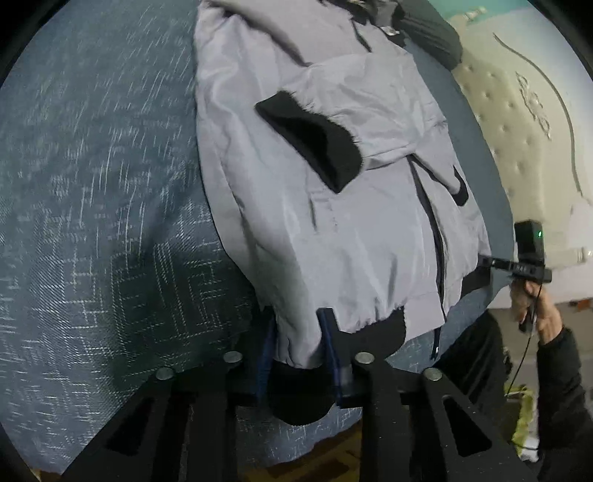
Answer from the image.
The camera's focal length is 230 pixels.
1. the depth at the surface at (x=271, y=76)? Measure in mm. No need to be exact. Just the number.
157
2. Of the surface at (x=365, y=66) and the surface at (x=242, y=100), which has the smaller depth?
surface at (x=242, y=100)
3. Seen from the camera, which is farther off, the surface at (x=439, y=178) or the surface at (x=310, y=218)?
surface at (x=439, y=178)
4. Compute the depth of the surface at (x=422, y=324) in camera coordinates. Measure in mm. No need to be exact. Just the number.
191
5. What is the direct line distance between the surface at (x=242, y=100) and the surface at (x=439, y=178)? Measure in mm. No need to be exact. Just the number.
277
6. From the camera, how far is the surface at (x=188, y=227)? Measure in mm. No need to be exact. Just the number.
115
